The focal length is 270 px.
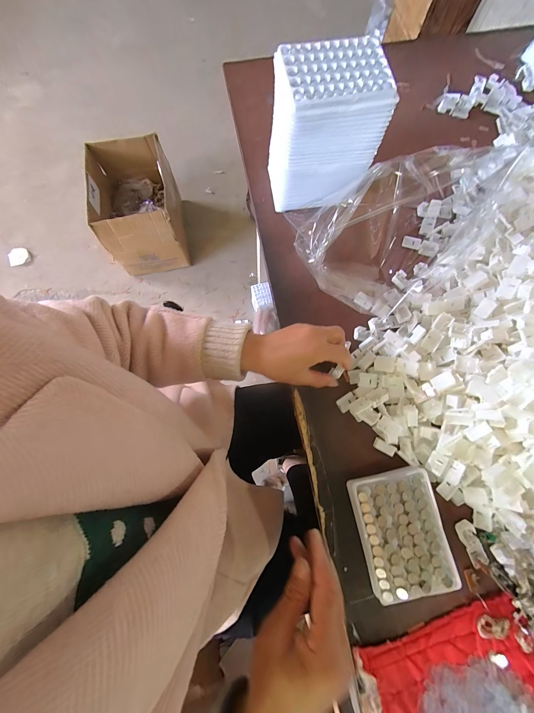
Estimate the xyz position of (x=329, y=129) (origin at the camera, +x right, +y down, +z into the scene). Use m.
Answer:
(0.078, -0.283, 0.340)

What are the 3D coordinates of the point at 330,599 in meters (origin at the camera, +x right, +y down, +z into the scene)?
(0.052, 0.198, 0.222)

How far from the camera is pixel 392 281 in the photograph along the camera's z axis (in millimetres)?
429

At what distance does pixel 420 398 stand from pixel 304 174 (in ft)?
1.17

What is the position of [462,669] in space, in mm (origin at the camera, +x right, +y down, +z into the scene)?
(225, 360, 313)

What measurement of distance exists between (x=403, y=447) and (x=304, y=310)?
23.3cm

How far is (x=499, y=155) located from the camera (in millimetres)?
427

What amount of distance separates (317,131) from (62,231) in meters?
1.43

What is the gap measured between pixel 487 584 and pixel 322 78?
2.077 feet

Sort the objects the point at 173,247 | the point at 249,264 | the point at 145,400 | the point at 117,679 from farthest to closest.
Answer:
the point at 249,264
the point at 173,247
the point at 145,400
the point at 117,679

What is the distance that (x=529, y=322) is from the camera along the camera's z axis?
1.055 ft

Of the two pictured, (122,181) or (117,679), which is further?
(122,181)

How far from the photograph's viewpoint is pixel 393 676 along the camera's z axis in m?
0.31

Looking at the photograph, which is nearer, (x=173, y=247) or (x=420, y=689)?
(x=420, y=689)

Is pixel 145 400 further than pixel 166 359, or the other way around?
pixel 166 359

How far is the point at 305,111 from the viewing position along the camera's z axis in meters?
0.32

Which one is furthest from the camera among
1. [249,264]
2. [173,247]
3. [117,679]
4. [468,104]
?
[249,264]

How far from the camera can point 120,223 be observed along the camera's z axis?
941mm

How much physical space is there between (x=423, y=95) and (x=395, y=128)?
0.308ft

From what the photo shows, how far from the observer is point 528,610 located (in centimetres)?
30.4

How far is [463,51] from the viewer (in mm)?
545

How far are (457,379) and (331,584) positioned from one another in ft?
0.88

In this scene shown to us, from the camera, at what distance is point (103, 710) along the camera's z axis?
0.13 m
